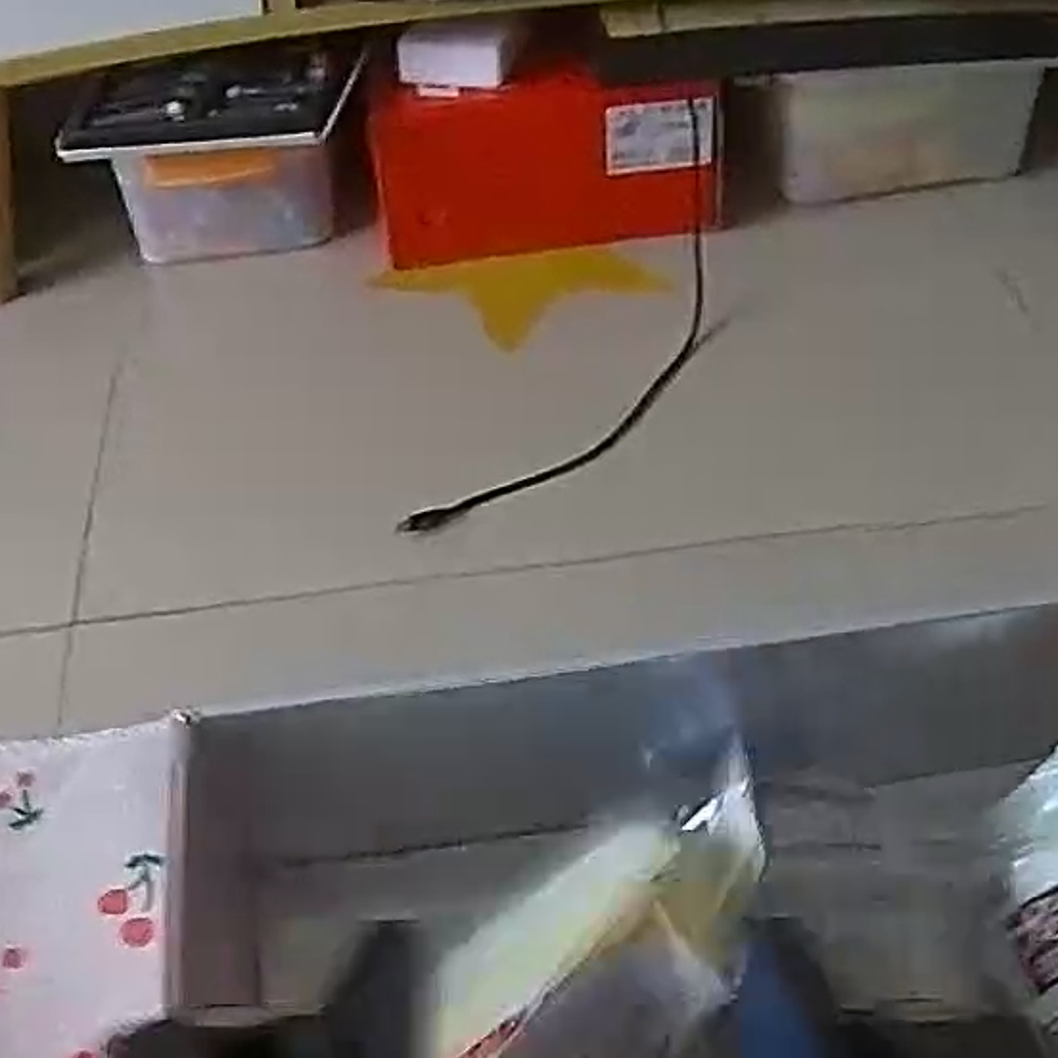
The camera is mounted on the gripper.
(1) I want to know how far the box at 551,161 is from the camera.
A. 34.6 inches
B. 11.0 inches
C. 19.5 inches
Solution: A.
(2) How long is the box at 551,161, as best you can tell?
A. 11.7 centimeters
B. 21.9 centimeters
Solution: B.
